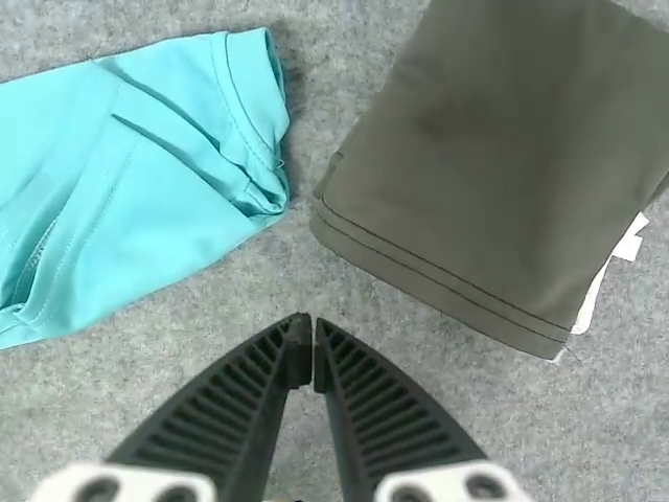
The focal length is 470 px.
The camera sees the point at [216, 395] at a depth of 3.8 inches.
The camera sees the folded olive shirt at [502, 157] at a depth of 9.0 inches.
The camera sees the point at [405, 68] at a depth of 8.7 inches.
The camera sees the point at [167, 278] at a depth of 10.0 inches.
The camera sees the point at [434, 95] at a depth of 8.8 inches.
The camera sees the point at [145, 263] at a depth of 9.8 inches.
